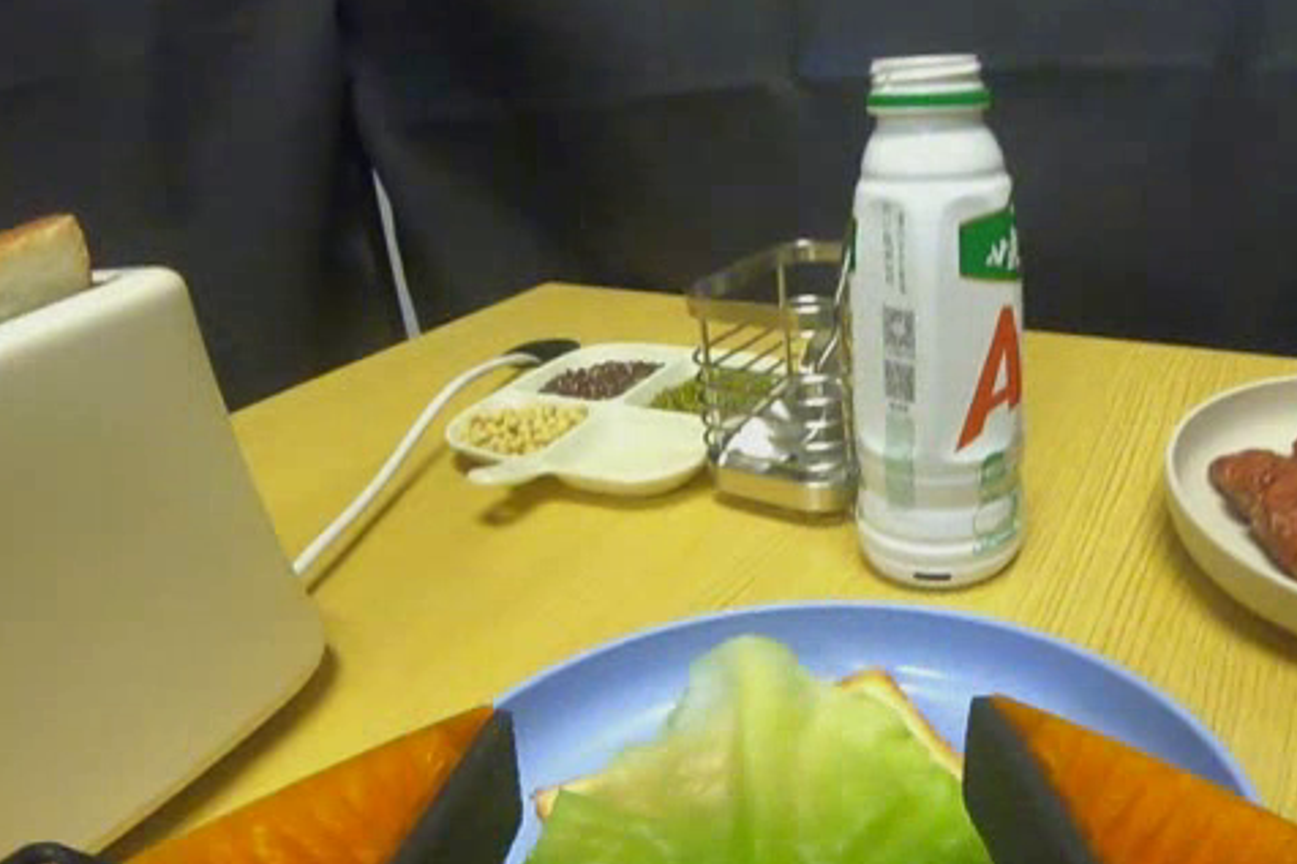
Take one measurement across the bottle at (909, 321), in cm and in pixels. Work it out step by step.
Actual size ≈ 5.7 cm
Opposite edges: (846, 321), (1023, 321)
Size in pixels = 1023 - 846 = 177 px
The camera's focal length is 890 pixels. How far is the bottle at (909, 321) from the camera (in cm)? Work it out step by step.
Distance from the camera = focal length · actual size / size in pixels = 890 · 5.7 / 177 = 28.7 cm
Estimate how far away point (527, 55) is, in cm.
78.3
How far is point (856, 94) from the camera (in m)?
0.635
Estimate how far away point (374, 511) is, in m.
0.409
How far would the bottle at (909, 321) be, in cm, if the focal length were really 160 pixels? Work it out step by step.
Distance from the camera = focal length · actual size / size in pixels = 160 · 5.7 / 177 = 5.2 cm
